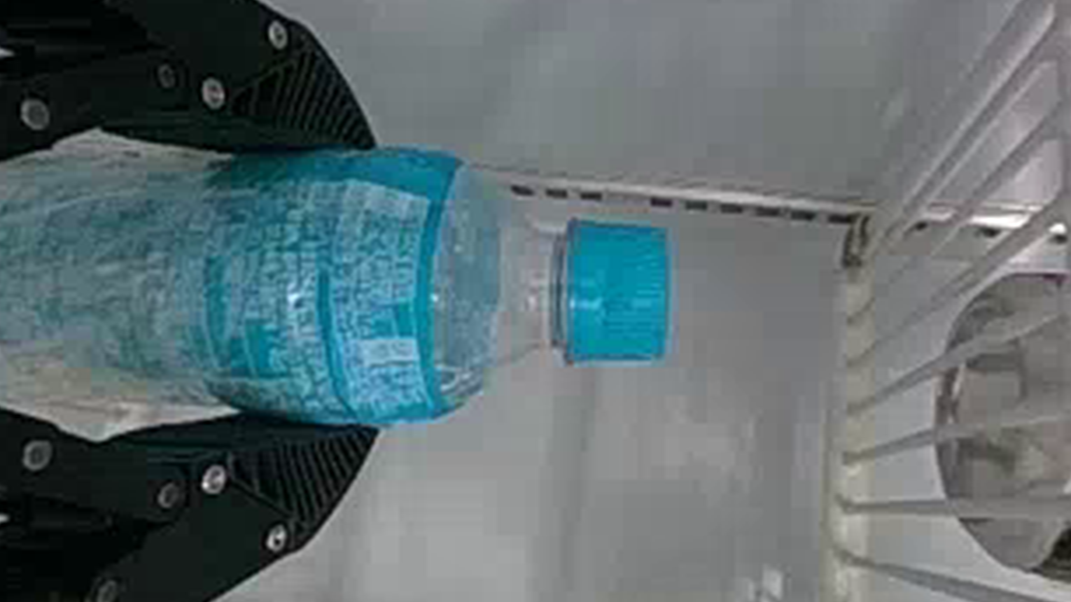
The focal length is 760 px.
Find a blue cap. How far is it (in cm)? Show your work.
Location: (617, 309)
Opposite edges: (616, 225), (616, 358)
Size in pixels = 358 - 225 = 133 px
Real size ≈ 3.0 cm
Depth = focal length · real size / size in pixels = 760 · 3.0 / 133 = 17.1 cm
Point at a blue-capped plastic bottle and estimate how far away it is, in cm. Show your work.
Location: (316, 288)
Opposite edges: (329, 152), (329, 421)
Size in pixels = 421 - 152 = 269 px
Real size ≈ 5.6 cm
Depth = focal length · real size / size in pixels = 760 · 5.6 / 269 = 15.8 cm
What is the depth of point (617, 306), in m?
0.166
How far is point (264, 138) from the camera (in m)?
0.154
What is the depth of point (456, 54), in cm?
22.4
